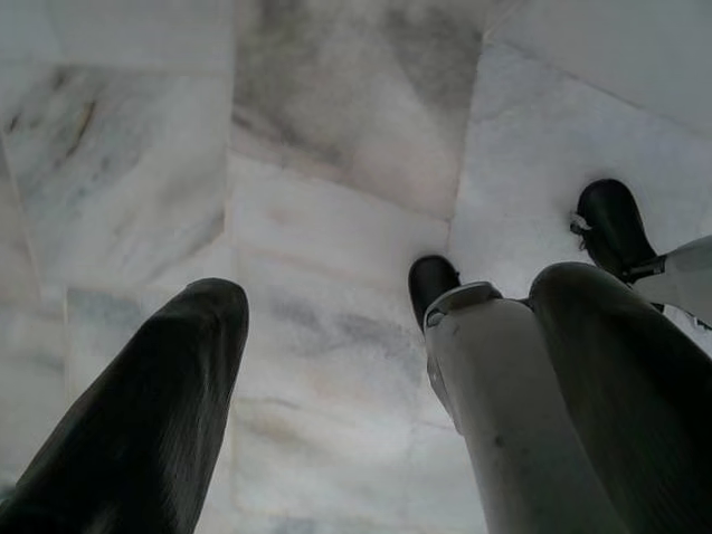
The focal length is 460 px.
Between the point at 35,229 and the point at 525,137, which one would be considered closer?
the point at 525,137

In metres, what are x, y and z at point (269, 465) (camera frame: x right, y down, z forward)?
(-0.132, 0.304, 0.697)

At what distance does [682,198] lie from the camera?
57.3 centimetres

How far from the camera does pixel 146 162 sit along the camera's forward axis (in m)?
0.618

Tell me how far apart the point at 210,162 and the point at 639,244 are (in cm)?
54.8

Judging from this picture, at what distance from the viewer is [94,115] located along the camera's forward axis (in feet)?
2.011

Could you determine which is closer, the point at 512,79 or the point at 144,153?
the point at 512,79

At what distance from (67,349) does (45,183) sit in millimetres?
245

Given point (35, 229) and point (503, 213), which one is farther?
point (35, 229)

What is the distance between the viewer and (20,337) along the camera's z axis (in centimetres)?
68.8

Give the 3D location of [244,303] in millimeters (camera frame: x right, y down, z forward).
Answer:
(-25, 8, 103)

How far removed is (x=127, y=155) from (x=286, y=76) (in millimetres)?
243

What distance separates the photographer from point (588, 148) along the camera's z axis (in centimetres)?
56.8

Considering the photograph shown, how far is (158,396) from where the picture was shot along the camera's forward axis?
6.1cm

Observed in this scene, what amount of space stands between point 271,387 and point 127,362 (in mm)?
633

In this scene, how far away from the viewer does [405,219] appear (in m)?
0.601

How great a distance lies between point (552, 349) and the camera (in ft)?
0.306

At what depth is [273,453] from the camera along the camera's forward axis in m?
0.692

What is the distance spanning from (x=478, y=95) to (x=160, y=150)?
1.385ft

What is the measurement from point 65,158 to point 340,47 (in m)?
0.406

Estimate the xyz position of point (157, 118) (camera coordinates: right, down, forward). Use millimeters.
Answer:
(-264, -197, 605)
